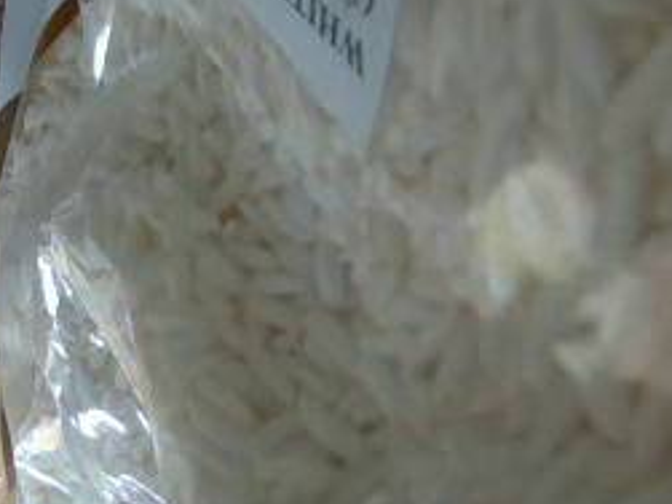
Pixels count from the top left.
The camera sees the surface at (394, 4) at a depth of 3 in.
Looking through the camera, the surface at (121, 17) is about 4 in away.
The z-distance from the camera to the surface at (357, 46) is 3 in.
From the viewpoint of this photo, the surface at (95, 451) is 4 in away.
